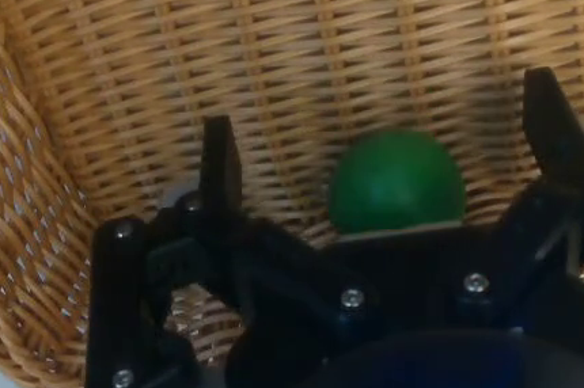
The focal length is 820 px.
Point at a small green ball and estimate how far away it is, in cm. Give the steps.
Position in the image: (397, 181)
Endpoints: (330, 185), (459, 173)
Size in pixels = √((459 - 330)² + (185 - 173)²) = 130 px
Real size ≈ 4.2 cm
Distance from the camera = focal length · real size / size in pixels = 820 · 4.2 / 130 = 26.5 cm
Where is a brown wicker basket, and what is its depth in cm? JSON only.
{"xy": [46, 37], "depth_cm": 27.7}
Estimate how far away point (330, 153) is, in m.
0.290
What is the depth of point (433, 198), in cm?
26.2
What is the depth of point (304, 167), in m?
0.294
